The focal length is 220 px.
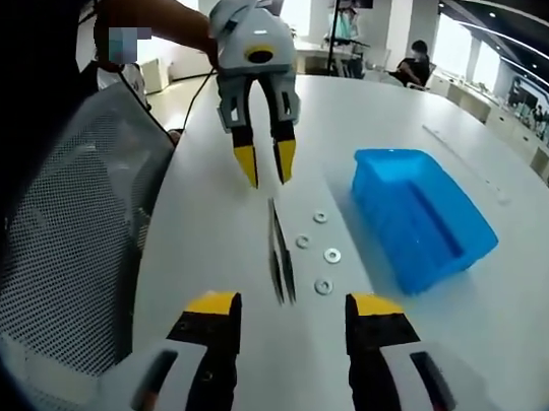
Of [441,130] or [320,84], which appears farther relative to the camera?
[320,84]

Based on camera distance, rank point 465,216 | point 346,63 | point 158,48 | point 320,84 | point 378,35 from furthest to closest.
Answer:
point 158,48, point 378,35, point 346,63, point 320,84, point 465,216

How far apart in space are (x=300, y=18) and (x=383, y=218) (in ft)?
12.321

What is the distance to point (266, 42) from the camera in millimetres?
155

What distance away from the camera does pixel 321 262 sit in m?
0.193

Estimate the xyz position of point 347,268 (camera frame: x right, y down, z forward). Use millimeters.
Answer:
(67, 59, 187)

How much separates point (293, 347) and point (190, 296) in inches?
3.79

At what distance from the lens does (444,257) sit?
180 millimetres

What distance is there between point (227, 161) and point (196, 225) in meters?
0.120

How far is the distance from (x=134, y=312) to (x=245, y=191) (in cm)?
18.7

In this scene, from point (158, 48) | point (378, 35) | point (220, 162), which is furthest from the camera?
point (158, 48)

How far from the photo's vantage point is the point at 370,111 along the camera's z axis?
0.470m

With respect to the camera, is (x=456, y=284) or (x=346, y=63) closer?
(x=456, y=284)

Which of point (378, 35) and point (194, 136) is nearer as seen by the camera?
point (194, 136)

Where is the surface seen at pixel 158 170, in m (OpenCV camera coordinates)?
(-0.182, -0.052, 0.298)

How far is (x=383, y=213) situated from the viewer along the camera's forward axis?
192mm

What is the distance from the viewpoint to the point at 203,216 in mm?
234

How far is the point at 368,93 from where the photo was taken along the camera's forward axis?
59.5cm

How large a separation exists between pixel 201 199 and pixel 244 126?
102 mm

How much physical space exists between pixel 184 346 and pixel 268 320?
107 mm

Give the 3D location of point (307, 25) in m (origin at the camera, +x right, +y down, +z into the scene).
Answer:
(0.445, -2.887, 2.532)

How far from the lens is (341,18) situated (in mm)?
1332

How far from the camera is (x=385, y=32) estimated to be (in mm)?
2545
